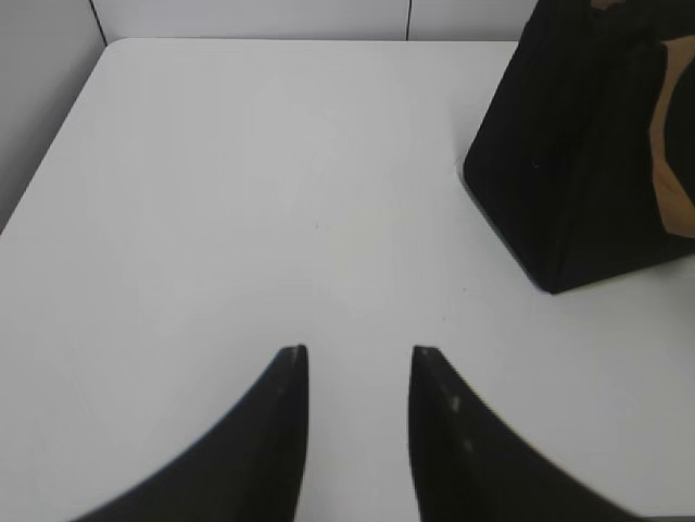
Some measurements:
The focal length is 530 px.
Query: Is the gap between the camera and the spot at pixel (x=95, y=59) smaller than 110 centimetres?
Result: yes
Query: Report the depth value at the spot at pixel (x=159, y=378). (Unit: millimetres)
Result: 374 millimetres
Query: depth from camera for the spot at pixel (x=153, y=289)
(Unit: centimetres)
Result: 42.1 centimetres
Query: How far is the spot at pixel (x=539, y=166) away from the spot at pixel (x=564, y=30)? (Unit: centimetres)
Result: 9.7 centimetres
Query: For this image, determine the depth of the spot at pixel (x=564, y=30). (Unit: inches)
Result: 13.1 inches
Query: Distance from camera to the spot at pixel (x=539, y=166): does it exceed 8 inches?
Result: yes
